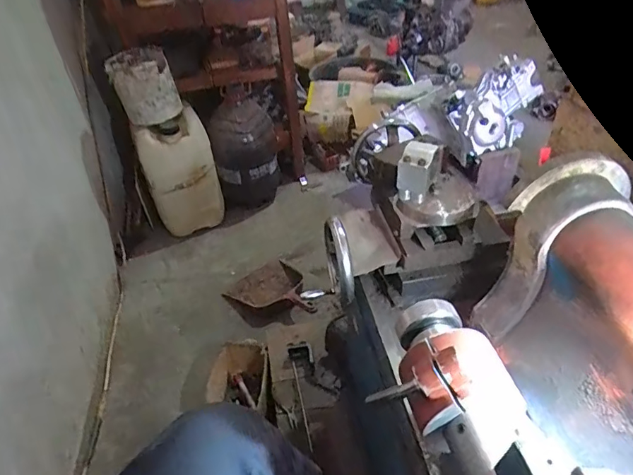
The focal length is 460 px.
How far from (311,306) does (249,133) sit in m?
0.761

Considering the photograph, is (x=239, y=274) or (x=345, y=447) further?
(x=239, y=274)

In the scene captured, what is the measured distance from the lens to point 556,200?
48.2cm

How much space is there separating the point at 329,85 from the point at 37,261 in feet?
5.582

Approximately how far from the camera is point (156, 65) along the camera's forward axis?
5.067 feet

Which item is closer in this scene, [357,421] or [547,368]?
[547,368]

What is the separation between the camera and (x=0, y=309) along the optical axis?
933 millimetres

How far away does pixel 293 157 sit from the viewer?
2.255 m

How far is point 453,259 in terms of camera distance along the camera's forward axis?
0.676m

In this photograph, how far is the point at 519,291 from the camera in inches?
21.67

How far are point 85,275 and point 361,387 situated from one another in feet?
2.710

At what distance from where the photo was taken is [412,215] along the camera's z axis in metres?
0.663

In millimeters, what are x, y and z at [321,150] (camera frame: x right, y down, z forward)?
(22, -414, 2205)

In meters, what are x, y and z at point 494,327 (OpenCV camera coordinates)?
(0.223, 0.113, 0.582)

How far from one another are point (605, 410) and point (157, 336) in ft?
4.103

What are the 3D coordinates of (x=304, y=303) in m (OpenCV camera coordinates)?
(-0.035, 0.189, 1.333)

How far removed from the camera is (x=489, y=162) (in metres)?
1.749

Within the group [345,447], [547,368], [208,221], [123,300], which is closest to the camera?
[547,368]

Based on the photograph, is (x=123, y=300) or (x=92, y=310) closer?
(x=92, y=310)

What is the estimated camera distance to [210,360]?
1.213m

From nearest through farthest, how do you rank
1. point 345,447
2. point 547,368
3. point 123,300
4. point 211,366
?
1. point 547,368
2. point 345,447
3. point 211,366
4. point 123,300

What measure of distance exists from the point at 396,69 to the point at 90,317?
79.04 inches

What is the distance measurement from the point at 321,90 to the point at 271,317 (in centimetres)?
133.5
